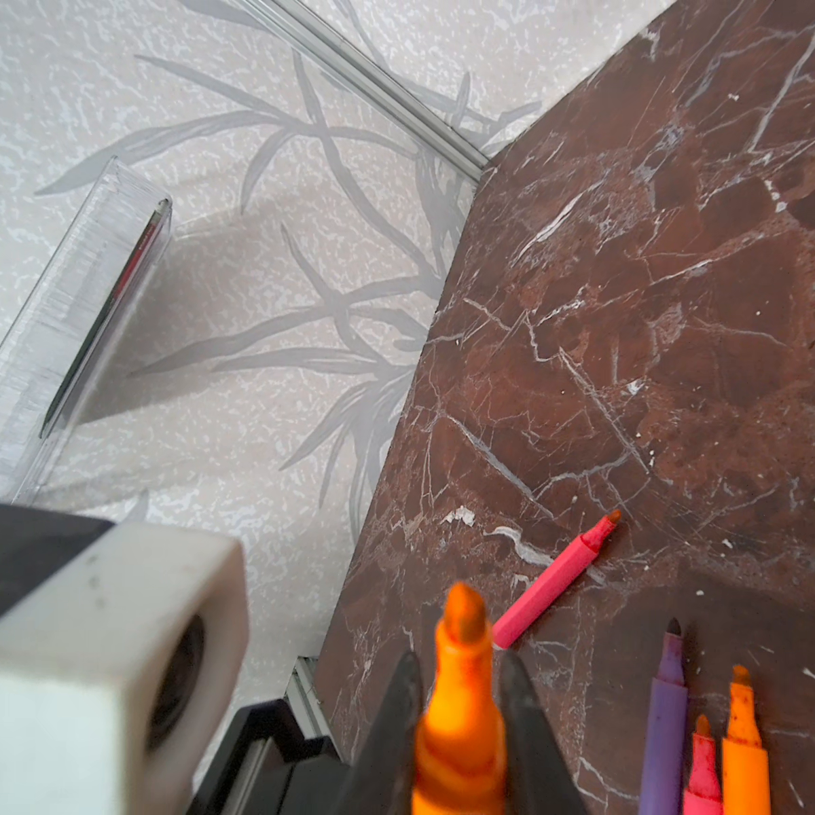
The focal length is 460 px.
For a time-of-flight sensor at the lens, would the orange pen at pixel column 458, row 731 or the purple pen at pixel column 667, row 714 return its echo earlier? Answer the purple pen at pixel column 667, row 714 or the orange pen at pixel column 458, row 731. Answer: the orange pen
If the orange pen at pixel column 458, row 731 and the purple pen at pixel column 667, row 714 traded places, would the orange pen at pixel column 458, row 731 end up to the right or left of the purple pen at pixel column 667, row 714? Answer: right
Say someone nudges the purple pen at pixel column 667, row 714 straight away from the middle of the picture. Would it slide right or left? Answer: right
